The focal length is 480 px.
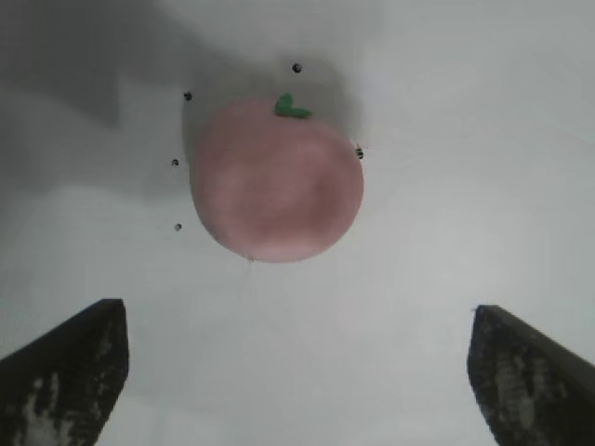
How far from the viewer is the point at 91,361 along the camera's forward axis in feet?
0.33

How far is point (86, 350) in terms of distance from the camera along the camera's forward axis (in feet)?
0.33

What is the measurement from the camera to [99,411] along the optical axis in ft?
0.35

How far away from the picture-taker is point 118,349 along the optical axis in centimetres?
11.6

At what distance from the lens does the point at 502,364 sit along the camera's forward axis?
10.6 cm

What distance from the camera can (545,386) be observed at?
91 mm

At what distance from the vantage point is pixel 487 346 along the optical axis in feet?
0.37

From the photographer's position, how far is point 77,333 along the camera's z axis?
0.10 m

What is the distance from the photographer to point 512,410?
102mm

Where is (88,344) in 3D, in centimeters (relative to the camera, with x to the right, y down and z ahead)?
(-4.4, 2.7, 10.0)

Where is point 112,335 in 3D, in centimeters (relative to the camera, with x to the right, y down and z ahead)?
(-4.4, 2.9, 11.1)
